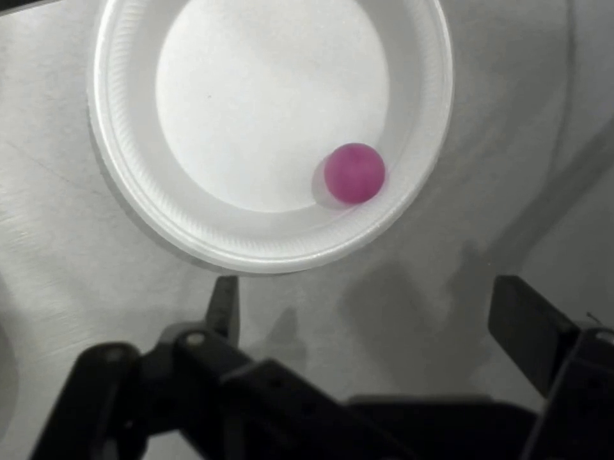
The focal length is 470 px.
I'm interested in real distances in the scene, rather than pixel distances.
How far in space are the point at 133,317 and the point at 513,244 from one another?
0.30 meters

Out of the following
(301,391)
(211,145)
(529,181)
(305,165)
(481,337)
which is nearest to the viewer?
(301,391)

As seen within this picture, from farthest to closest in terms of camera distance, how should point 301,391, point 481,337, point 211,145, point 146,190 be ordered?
1. point 481,337
2. point 211,145
3. point 146,190
4. point 301,391

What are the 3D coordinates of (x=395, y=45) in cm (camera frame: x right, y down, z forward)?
(5.9, -12.4, 32.1)

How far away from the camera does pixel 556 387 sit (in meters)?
0.09

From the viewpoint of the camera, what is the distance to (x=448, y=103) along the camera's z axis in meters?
0.32

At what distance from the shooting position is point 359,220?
12.94 inches

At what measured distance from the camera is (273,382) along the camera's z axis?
9.2cm

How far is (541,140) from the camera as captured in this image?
37.3cm

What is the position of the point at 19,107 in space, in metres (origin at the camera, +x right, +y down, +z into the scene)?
(-0.172, -0.074, 0.271)

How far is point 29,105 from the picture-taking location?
27.2 centimetres

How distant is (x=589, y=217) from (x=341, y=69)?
0.807 ft

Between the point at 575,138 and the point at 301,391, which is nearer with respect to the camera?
the point at 301,391

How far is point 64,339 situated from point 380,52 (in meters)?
0.29

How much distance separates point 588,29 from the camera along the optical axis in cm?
35.8

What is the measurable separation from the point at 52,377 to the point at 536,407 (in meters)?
0.42

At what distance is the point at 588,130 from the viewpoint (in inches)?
15.00

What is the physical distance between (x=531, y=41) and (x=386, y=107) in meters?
0.12

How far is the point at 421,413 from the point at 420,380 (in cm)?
33.8

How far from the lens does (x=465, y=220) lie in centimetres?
37.7

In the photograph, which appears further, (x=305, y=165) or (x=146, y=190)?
(x=305, y=165)

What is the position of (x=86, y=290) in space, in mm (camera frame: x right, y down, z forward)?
(-151, 41, 310)
